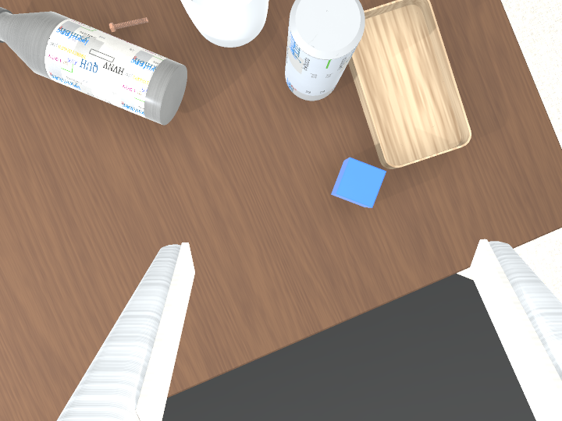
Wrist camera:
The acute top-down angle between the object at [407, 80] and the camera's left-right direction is 72 degrees.
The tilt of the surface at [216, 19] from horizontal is 90 degrees.
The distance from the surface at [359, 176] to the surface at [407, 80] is 11.7 cm.
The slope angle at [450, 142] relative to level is 1 degree.
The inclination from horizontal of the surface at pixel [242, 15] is 90 degrees.
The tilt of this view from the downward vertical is 2 degrees.
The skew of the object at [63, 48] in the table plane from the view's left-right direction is 22 degrees.
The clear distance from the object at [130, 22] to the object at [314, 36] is 14.2 cm.
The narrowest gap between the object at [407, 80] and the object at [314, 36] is 1.2 cm.
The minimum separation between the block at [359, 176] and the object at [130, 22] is 23.6 cm.
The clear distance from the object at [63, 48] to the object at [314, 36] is 9.3 cm.
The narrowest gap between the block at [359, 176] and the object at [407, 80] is 0.9 cm.
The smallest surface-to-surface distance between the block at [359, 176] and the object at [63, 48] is 17.2 cm.
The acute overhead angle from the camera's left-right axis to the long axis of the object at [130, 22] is 13 degrees.
